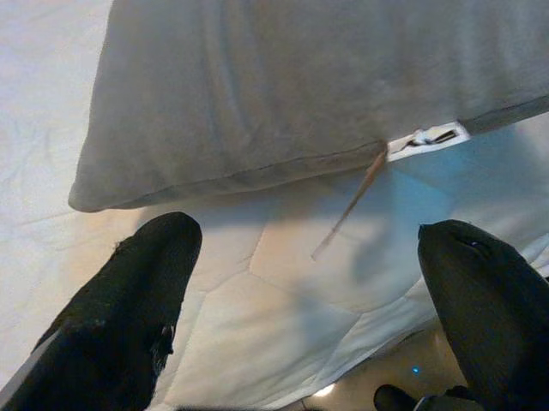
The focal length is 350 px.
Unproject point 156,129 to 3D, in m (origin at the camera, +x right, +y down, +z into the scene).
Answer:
(-0.054, -0.034, 0.157)

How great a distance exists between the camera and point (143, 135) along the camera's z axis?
161 millimetres

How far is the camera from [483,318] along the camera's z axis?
0.234 feet

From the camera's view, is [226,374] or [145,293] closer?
[145,293]

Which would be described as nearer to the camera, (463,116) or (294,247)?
(463,116)

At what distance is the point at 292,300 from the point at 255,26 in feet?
0.584

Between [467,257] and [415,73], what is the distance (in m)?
0.073

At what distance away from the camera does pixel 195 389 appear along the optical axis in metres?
0.254

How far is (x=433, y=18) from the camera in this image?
0.385 ft

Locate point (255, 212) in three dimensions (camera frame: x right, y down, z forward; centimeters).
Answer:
(-1.5, 0.5, 24.1)

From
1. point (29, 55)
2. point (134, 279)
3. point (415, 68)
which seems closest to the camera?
point (134, 279)

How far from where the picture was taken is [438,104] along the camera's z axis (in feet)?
0.414

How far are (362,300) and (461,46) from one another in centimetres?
18.1

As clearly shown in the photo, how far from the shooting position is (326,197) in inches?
9.50

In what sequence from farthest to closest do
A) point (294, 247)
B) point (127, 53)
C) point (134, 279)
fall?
point (294, 247), point (127, 53), point (134, 279)

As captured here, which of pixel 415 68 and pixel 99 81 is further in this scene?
pixel 99 81

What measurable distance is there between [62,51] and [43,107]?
0.235 feet

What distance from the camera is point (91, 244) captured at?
0.255 meters

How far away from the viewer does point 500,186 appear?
240 mm

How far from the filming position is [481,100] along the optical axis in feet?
0.409

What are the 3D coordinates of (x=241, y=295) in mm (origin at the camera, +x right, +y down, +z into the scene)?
(-25, 63, 242)

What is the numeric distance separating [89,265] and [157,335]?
0.694 feet

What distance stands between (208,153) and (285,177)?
3.6cm
